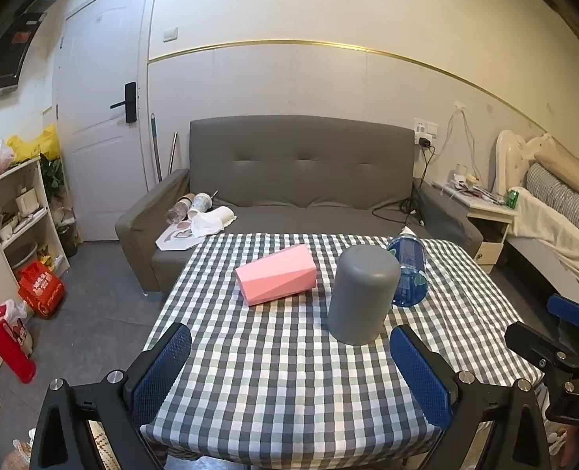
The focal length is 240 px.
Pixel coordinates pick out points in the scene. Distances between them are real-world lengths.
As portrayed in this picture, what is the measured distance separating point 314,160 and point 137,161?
1.04m

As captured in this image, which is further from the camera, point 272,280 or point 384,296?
point 272,280

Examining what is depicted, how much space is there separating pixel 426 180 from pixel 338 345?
4.520 feet

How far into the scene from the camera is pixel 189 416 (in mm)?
166

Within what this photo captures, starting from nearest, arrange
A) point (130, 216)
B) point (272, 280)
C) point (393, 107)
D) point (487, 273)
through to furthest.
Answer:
point (272, 280)
point (130, 216)
point (393, 107)
point (487, 273)

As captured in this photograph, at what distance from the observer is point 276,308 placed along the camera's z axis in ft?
1.01

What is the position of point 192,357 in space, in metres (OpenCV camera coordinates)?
(-0.108, 0.133, 0.228)

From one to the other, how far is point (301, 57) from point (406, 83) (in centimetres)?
57.3

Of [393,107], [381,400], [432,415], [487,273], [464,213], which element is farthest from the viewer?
[487,273]

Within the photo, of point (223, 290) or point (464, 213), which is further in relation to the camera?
point (464, 213)

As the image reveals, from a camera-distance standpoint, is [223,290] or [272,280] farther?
[223,290]

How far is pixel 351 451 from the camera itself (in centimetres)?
14.4

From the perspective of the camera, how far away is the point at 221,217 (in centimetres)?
95.9

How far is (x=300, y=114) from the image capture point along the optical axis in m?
1.14

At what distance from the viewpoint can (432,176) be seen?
4.171ft

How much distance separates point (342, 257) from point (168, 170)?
1307 mm

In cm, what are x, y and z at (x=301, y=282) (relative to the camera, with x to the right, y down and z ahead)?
(1.6, 6.1, 30.8)

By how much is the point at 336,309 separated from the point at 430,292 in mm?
188

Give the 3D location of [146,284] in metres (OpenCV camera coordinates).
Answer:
(-0.583, 0.190, 0.851)

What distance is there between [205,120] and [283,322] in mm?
1131

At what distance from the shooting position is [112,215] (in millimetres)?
1369

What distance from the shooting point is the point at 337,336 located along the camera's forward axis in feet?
0.85

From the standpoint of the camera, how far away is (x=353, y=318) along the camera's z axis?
0.24 meters
